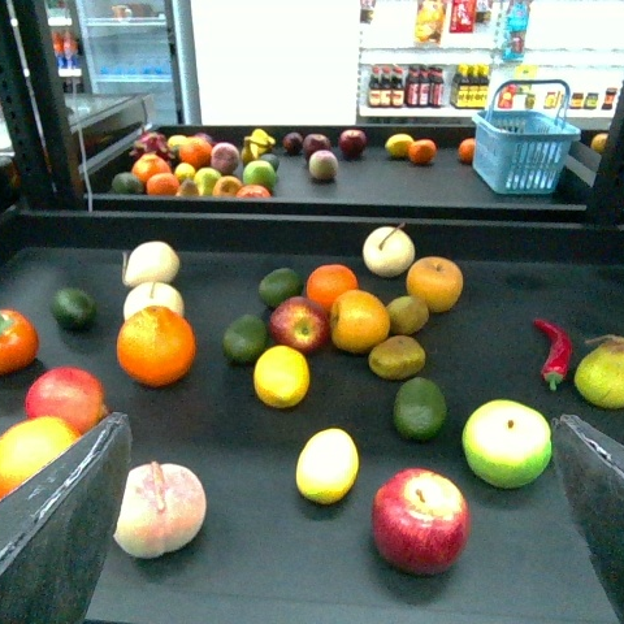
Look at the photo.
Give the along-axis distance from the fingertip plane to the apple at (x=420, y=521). Roughly 20.5 centimeters
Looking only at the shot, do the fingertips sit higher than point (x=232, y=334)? No
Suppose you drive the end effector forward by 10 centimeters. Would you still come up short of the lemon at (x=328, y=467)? Yes
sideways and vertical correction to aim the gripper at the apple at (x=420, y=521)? Right 9.3 centimeters, then down 28.4 centimeters
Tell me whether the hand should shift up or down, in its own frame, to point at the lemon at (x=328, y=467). Down
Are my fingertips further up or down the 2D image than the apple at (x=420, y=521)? Up
